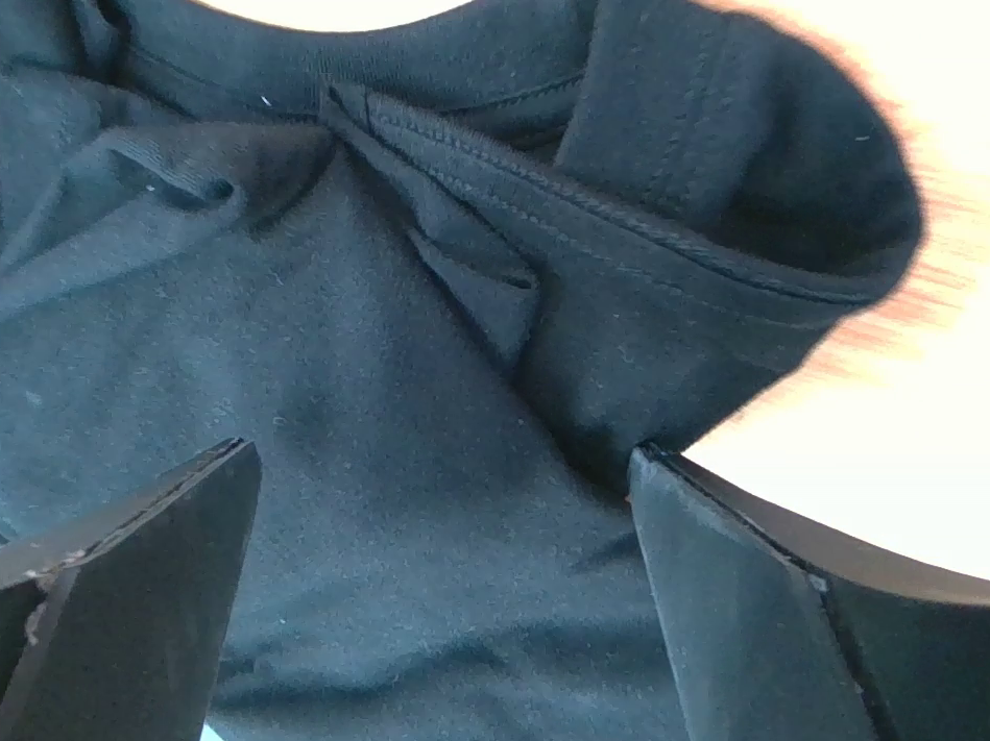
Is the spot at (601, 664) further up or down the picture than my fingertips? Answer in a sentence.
The spot at (601, 664) is further down in the picture.
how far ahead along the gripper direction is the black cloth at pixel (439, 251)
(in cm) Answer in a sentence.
Along the gripper's pointing direction, the black cloth lies ahead of the fingertips by 2.0 cm.
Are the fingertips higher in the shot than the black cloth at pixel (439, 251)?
No.
